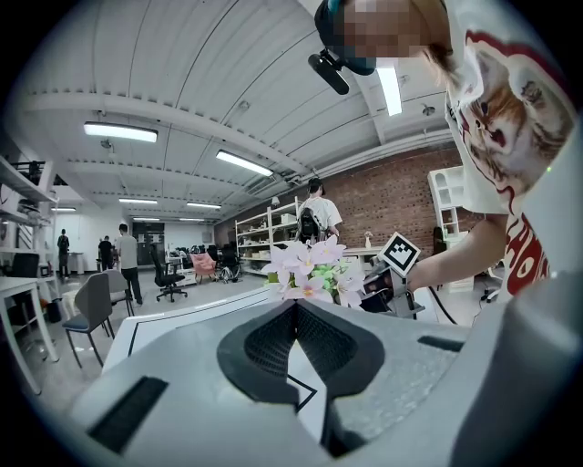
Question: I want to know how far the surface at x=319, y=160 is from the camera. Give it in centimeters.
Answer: Around 320.8 cm

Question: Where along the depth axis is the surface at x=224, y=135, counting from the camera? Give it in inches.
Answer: Around 72.9 in

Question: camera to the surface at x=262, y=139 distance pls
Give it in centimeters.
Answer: Around 230.9 cm

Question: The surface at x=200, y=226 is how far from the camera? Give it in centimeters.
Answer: Around 530.2 cm

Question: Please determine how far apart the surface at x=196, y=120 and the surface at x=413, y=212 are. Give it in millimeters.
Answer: Around 4017 mm

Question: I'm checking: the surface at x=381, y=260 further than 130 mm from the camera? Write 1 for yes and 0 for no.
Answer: 1

